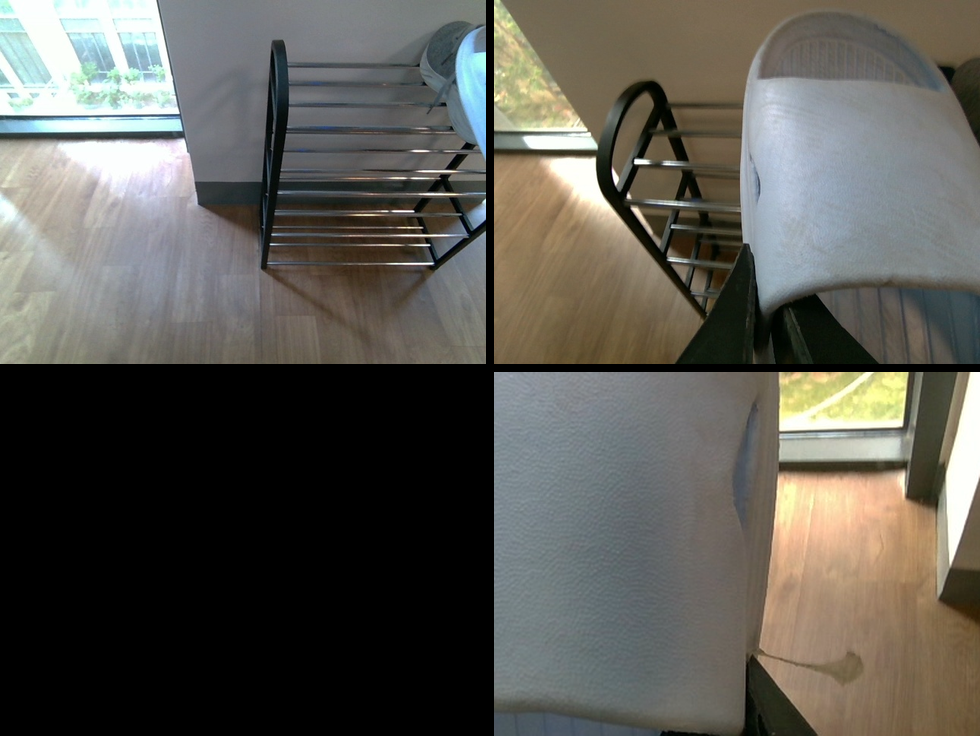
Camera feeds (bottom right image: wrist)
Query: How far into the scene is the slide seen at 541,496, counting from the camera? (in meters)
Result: Around 0.063m.
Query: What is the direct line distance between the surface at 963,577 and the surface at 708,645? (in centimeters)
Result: 82.2cm
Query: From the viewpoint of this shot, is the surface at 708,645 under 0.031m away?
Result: No
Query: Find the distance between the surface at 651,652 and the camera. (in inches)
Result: Approximately 2.6in.
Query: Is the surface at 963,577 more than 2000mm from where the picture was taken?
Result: No
